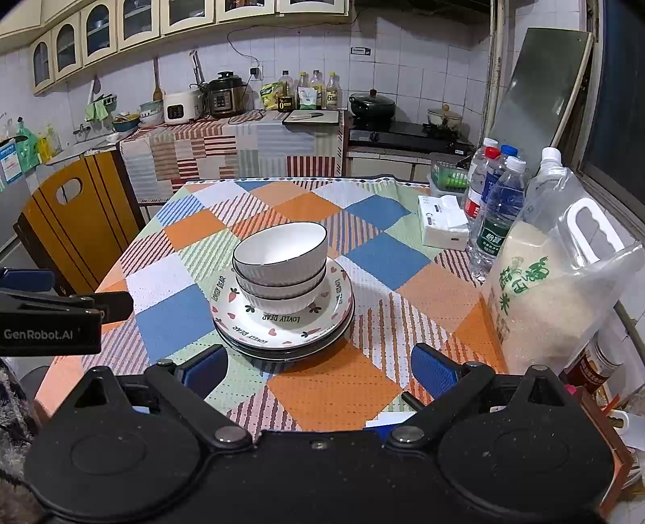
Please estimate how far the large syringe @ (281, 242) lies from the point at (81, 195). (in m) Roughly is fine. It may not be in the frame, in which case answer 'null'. null
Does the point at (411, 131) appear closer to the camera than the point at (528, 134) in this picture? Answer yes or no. No.
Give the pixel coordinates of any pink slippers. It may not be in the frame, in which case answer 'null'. null
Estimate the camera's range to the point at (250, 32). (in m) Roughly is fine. About 1.35 m.
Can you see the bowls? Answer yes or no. Yes.
